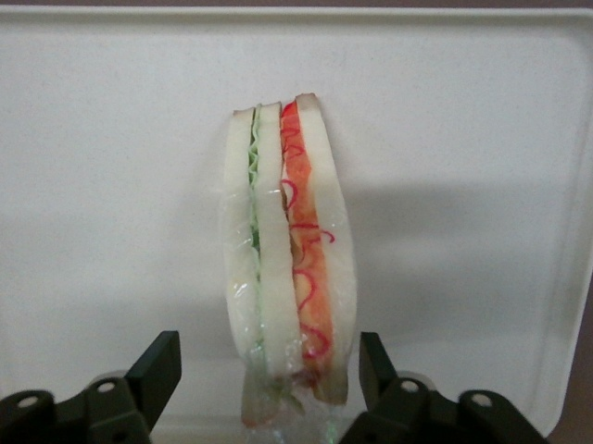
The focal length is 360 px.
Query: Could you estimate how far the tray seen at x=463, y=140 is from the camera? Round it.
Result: I'd estimate 20 centimetres.
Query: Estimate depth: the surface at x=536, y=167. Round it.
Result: About 20 centimetres from the camera.
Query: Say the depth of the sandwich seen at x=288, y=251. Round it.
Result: Roughly 13 centimetres from the viewpoint.
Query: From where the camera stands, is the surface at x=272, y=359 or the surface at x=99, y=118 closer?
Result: The surface at x=272, y=359 is nearer.
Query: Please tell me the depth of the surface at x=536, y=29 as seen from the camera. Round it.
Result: Roughly 19 centimetres.
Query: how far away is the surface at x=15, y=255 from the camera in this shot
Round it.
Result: It's roughly 22 centimetres from the lens.
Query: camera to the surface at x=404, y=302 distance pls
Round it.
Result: The surface at x=404, y=302 sits about 23 centimetres away.
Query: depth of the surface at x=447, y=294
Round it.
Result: 22 centimetres.
